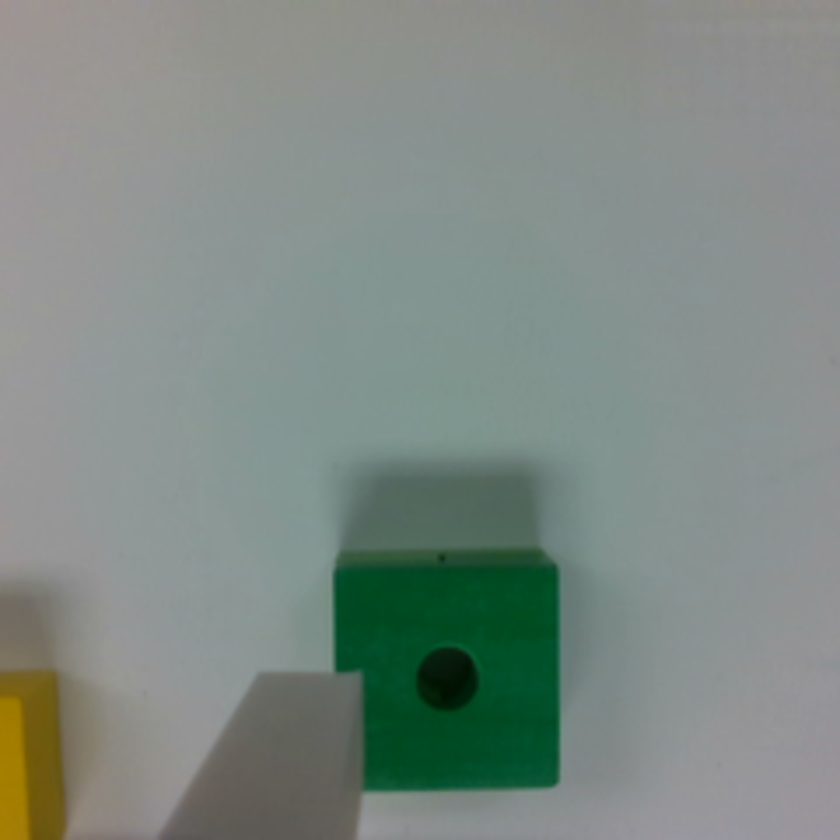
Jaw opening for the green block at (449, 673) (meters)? 0.055
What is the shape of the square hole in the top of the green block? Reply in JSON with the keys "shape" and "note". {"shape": "round", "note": "The hole in the green block is round, not square."}
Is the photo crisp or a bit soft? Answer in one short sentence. The photo is a bit soft and blurry.
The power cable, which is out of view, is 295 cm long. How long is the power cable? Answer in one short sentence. The power cable is 295 cm long.
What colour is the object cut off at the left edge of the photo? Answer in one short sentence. It is yellow.
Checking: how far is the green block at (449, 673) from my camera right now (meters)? 0.283
